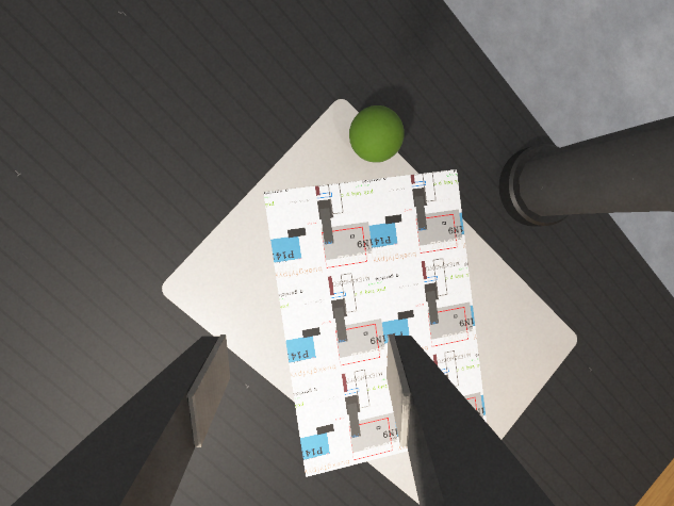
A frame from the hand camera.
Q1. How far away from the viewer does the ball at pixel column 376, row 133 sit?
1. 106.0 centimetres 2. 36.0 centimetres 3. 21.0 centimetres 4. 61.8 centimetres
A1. 2. 36.0 centimetres

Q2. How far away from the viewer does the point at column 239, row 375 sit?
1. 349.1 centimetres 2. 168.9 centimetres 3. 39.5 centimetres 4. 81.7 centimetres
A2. 3. 39.5 centimetres

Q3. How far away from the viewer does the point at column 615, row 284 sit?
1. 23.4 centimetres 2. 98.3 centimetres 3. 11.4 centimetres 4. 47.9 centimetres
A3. 4. 47.9 centimetres

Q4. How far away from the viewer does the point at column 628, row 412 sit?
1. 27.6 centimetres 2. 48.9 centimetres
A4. 2. 48.9 centimetres

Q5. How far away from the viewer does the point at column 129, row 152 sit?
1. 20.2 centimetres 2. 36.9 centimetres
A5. 2. 36.9 centimetres

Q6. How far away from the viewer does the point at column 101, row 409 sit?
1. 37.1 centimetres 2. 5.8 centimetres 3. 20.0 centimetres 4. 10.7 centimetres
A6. 1. 37.1 centimetres

